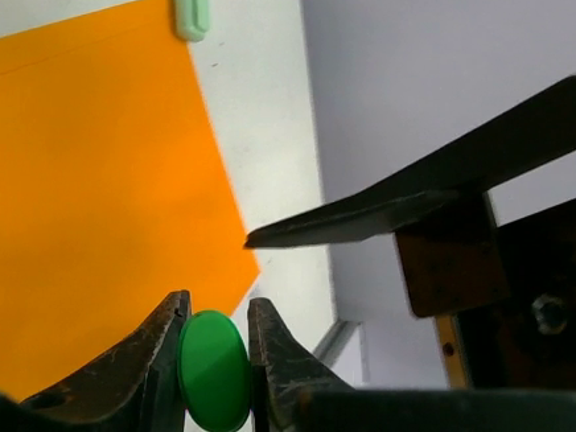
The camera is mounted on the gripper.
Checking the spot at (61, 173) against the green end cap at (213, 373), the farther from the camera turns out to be the spot at (61, 173).
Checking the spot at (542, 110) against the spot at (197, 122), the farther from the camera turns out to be the spot at (197, 122).
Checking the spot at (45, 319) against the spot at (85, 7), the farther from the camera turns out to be the spot at (85, 7).
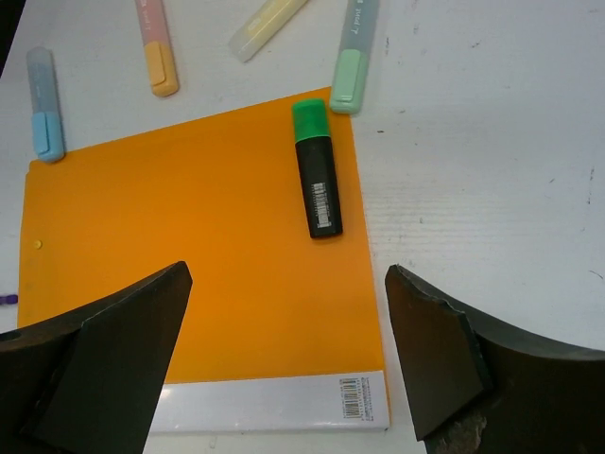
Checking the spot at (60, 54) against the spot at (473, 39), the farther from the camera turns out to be the spot at (60, 54).
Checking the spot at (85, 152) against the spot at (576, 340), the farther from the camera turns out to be the spot at (85, 152).
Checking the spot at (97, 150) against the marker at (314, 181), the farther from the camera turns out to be the spot at (97, 150).
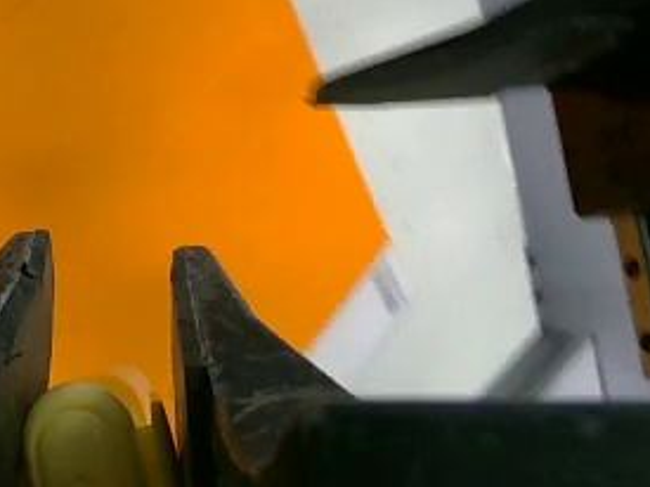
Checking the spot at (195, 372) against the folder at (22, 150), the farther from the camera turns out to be the folder at (22, 150).
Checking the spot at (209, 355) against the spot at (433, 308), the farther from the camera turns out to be the spot at (433, 308).
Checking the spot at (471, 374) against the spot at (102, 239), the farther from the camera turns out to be the spot at (471, 374).
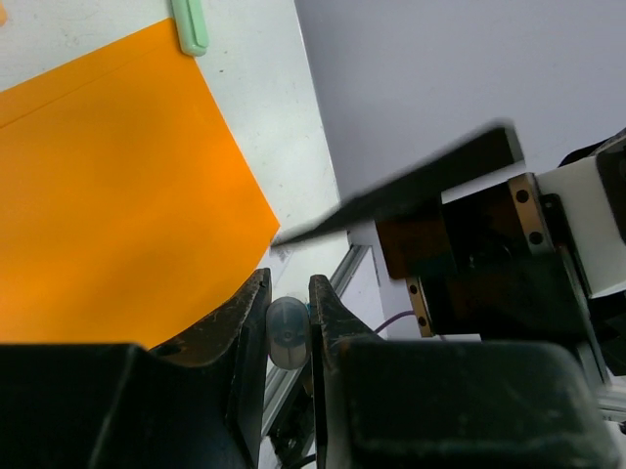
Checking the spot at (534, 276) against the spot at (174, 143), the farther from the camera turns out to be the spot at (174, 143).
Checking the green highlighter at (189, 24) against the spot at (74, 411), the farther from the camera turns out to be the green highlighter at (189, 24).
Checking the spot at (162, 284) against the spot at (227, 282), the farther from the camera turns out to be the spot at (227, 282).
